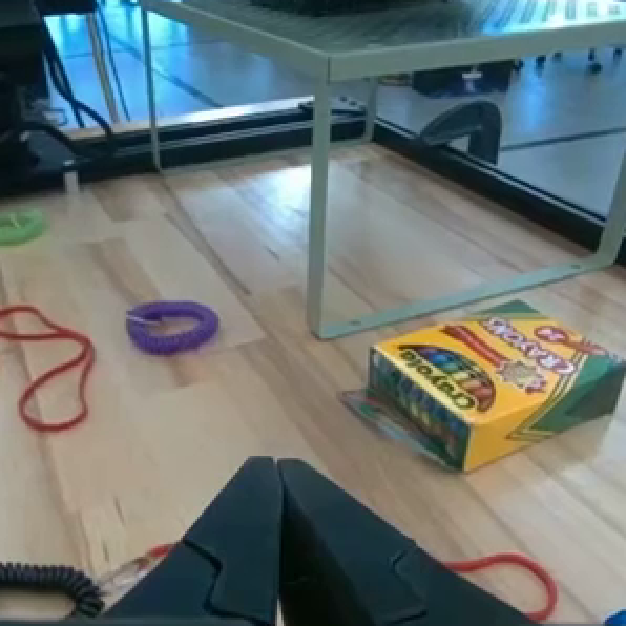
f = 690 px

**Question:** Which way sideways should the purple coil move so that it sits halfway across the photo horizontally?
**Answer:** right

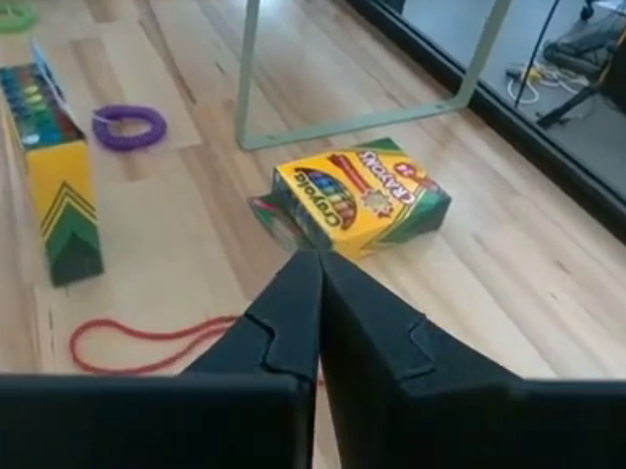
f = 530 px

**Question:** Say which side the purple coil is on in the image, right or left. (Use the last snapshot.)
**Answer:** left

